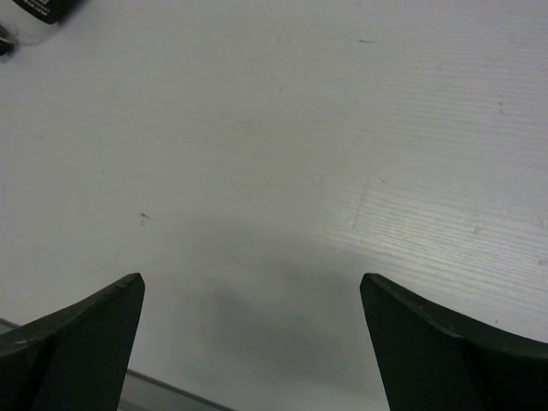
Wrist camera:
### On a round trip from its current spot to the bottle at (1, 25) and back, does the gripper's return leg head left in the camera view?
No

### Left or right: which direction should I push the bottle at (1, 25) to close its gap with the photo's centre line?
Right

